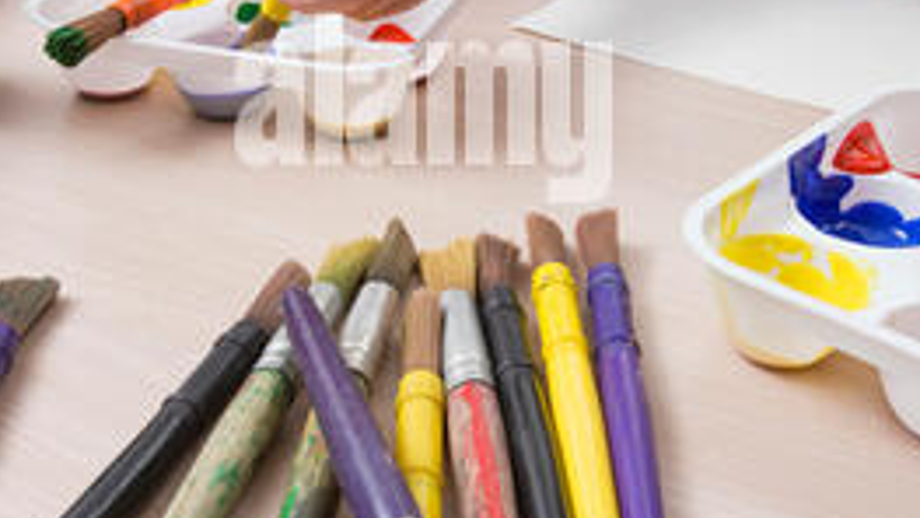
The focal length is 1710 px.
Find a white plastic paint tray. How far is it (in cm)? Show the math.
Position in the image: (243, 75)
Edges: (26, 12), (425, 71)
Apparent size = √((425 − 26)² + (71 − 12)²) = 403 px
Real size ≈ 17.5 cm
Depth = focal length × real size ÷ apparent size = 1710 × 17.5 ÷ 403 = 74.3 cm
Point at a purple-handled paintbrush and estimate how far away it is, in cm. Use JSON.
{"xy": [627, 421], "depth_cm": 56.0}
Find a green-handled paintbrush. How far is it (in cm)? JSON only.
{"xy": [313, 453], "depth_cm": 54.7}
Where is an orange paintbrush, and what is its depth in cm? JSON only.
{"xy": [148, 5], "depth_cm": 74.9}
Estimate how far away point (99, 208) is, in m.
0.68
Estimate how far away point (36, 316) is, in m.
0.61
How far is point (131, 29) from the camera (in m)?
0.75
